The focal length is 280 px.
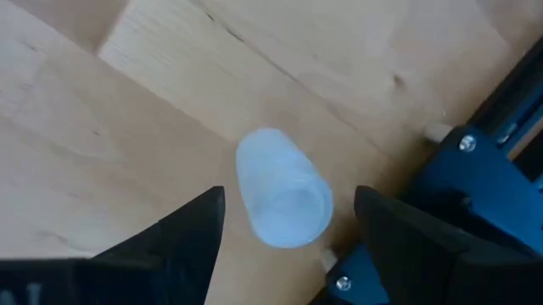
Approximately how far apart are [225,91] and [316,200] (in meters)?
0.07

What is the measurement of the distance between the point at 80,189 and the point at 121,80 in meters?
0.06

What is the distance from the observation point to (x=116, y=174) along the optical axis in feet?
0.47

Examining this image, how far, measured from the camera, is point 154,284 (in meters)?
0.05

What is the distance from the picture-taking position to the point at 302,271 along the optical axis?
0.618 feet

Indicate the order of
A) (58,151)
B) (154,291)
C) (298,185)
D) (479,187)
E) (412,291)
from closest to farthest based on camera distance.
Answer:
(154,291) < (412,291) < (298,185) < (58,151) < (479,187)

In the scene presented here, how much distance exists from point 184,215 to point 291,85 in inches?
3.69

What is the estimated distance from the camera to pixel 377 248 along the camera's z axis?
0.10 meters

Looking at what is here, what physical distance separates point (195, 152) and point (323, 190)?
78mm

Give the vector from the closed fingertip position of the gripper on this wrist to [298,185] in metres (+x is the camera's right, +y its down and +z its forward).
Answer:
(-0.001, -0.007, -0.012)

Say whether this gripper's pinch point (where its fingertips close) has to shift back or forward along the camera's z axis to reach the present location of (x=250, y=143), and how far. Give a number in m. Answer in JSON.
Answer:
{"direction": "forward", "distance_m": 0.031}

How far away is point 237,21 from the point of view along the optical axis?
0.13 meters

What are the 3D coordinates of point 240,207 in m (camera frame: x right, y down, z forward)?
(-0.019, 0.033, 0.164)

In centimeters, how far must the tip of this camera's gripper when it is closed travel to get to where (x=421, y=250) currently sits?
4.8

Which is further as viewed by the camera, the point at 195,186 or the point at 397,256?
the point at 195,186

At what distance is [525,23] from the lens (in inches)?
6.24

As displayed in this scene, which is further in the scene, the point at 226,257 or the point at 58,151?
the point at 226,257

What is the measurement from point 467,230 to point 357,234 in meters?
0.06

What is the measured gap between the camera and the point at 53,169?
0.14m

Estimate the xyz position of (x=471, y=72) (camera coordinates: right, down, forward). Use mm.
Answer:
(119, -47, 163)

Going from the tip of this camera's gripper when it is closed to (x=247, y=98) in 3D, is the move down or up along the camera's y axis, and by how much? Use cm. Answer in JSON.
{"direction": "up", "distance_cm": 4.6}

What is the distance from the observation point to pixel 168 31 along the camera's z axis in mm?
128

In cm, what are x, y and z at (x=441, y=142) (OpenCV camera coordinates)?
(9.4, -0.5, 15.2)

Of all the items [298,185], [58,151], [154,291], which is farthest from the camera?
[58,151]

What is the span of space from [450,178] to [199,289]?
0.476 feet

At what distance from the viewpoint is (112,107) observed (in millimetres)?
134

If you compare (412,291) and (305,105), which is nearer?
(412,291)
